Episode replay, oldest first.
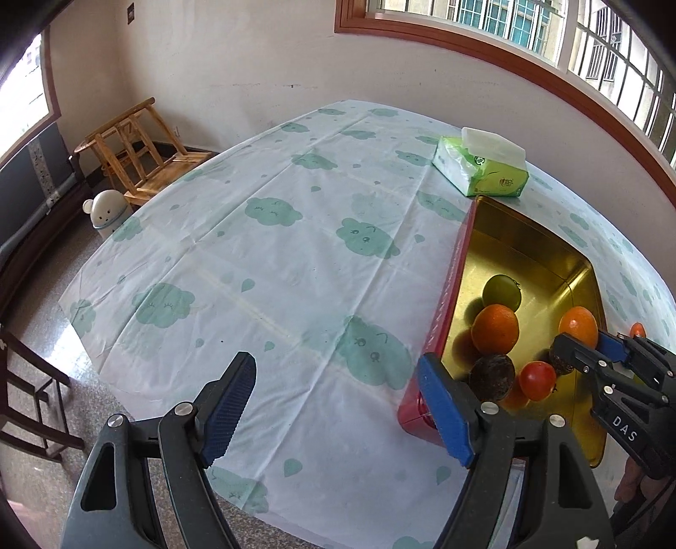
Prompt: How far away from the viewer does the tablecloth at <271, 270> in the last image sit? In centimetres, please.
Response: 22.2 cm.

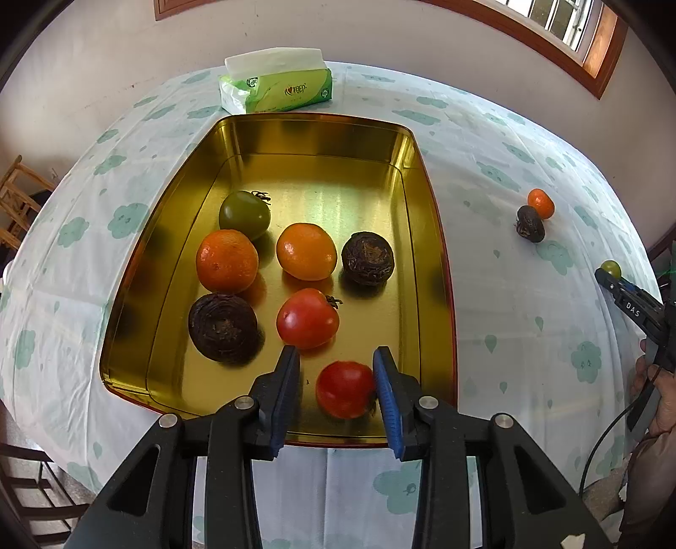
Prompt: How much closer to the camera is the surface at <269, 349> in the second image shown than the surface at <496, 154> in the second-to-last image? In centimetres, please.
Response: 12.8 cm.

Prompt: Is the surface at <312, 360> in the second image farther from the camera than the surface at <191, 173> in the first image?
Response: No.

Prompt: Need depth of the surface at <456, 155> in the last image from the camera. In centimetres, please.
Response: 26.6 cm.

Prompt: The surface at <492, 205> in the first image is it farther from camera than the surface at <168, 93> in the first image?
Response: No.

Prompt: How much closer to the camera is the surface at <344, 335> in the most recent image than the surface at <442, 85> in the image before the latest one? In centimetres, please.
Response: 42.7 cm.

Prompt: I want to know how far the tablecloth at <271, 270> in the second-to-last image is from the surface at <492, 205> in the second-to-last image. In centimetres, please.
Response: 23.7 cm.

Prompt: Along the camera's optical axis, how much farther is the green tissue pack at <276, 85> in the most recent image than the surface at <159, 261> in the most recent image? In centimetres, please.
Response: 9.4 cm.

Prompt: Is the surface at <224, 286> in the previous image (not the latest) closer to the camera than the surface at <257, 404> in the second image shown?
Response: No.

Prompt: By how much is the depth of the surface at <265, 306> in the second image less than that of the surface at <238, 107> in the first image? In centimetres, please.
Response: 86.6 cm.

